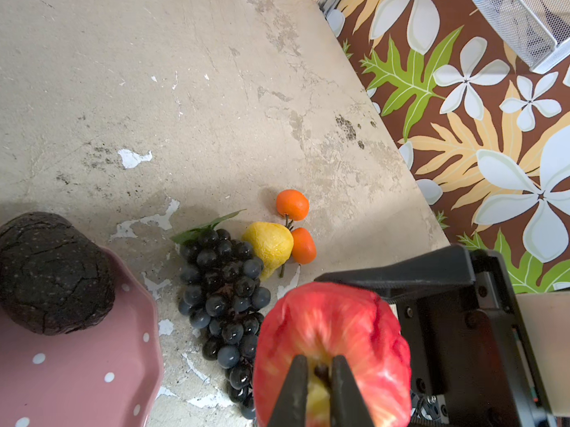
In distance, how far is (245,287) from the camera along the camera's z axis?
0.246 metres

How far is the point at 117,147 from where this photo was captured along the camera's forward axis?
0.303 m

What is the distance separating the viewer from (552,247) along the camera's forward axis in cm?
51.1

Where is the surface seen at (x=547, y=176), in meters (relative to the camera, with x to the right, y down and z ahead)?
(0.521, -0.069, 0.490)

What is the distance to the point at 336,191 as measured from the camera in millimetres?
458

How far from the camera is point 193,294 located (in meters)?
0.249

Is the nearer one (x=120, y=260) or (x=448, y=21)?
(x=120, y=260)

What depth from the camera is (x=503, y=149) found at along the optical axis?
0.535m

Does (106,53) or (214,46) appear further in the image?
(214,46)

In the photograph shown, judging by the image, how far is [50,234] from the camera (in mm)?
194

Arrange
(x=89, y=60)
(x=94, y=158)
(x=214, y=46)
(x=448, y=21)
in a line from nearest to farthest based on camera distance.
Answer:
(x=94, y=158) < (x=89, y=60) < (x=214, y=46) < (x=448, y=21)

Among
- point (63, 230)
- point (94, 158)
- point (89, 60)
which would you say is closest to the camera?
point (63, 230)

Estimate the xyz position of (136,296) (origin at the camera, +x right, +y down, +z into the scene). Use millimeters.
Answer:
(-119, 64, 243)

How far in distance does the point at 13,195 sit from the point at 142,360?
0.523ft

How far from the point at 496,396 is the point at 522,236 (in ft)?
1.991

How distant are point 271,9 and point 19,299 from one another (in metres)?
0.591

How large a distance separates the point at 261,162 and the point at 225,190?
2.83 inches

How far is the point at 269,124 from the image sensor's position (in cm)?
43.2

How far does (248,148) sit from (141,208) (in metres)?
0.157

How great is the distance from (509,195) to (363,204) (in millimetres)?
354

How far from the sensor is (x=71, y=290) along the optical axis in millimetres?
188

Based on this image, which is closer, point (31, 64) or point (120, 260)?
point (120, 260)

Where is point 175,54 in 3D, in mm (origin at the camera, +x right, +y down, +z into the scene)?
(-141, -197, 390)
